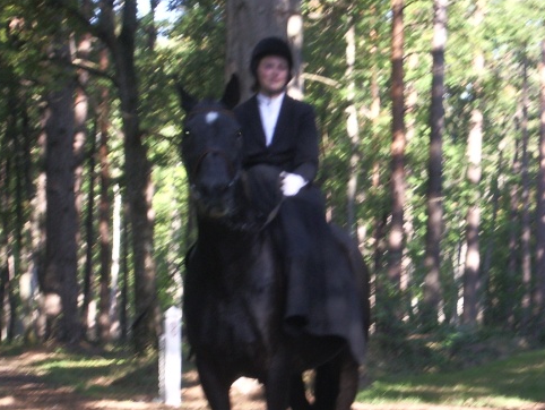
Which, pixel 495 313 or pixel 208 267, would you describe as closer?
pixel 208 267

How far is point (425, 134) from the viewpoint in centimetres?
5177

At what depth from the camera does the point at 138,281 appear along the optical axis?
2773 cm

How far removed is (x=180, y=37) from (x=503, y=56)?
23355mm

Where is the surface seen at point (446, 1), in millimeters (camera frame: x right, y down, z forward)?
(5237, -6129, 41088)

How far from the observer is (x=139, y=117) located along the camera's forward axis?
26745 mm

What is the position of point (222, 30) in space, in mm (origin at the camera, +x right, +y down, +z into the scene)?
(-1074, -3736, 29315)

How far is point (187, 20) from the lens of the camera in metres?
32.3

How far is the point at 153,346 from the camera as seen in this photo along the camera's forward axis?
2509cm

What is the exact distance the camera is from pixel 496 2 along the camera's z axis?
4310cm

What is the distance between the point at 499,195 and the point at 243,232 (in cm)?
6833

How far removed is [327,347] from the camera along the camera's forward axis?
9410mm

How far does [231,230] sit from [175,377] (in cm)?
1085

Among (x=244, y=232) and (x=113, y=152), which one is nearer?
(x=244, y=232)

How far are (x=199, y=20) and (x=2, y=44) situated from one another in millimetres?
7474

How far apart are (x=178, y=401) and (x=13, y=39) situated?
8212mm

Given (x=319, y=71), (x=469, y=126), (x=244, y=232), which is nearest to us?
(x=244, y=232)

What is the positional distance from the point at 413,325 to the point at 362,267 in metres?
23.1

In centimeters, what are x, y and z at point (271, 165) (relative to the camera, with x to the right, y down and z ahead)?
(0, -26, 918)

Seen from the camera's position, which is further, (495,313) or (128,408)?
(495,313)

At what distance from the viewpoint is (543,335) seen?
181 ft

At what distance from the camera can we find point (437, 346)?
33.8 meters

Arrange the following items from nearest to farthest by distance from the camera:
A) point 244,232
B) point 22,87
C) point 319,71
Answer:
point 244,232 → point 22,87 → point 319,71
